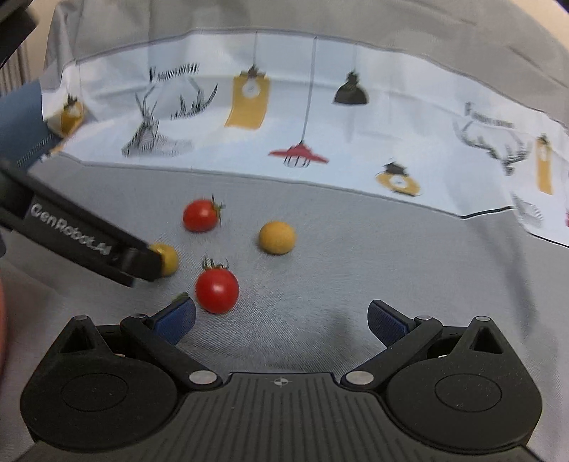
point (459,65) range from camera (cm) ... 33.6
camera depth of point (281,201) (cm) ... 27.6
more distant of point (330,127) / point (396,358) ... point (330,127)
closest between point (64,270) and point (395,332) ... point (395,332)
